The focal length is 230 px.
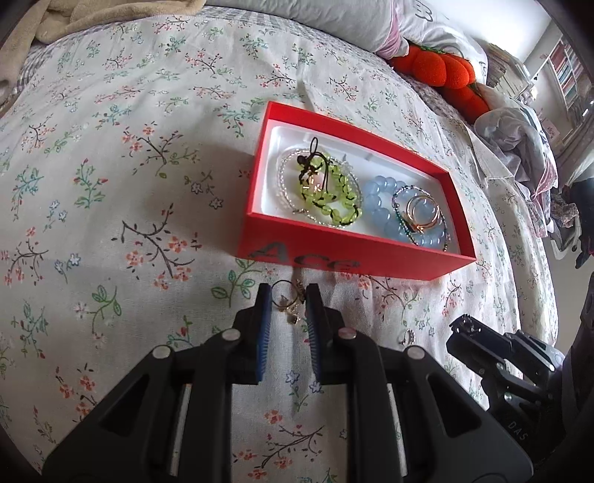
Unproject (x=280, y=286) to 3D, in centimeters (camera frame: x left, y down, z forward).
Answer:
(0.4, 3.4, 14.5)

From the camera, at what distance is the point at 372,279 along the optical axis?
0.540 feet

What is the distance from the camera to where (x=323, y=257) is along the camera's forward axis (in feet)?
0.45

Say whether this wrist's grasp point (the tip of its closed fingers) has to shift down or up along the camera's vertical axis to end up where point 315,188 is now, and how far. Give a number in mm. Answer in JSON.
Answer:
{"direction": "up", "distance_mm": 63}

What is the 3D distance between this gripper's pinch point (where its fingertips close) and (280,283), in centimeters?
1.6

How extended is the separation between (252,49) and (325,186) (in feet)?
0.92

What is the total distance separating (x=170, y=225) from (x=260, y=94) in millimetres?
206

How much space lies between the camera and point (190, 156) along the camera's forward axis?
0.16 metres

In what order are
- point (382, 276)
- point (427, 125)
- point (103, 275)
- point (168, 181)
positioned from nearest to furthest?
point (103, 275), point (168, 181), point (382, 276), point (427, 125)

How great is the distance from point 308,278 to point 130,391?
127 mm

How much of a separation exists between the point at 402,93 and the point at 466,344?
43.7cm

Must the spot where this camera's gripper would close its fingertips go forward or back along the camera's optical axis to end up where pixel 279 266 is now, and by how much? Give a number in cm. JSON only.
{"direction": "forward", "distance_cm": 1.9}

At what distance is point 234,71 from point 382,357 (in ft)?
1.14

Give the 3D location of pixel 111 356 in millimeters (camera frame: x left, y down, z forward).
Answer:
(101, 71, 88)

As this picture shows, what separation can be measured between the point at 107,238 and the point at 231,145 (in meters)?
0.12

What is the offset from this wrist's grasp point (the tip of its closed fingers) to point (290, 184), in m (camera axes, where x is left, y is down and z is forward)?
(-0.002, -0.064, 0.003)

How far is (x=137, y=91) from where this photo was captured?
177 millimetres

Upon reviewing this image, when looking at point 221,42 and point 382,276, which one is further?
point 221,42

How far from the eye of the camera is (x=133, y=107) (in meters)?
0.16

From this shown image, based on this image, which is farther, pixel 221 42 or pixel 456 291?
pixel 221 42

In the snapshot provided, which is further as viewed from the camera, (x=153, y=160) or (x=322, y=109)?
(x=322, y=109)

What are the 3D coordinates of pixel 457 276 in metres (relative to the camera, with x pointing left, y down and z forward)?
(-0.194, 0.048, 0.204)

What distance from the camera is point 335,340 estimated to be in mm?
76

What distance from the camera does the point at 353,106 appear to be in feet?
1.00

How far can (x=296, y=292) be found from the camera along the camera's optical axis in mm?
147

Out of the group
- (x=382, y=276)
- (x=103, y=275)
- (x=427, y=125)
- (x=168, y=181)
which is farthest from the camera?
(x=427, y=125)

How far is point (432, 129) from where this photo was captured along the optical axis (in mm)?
361
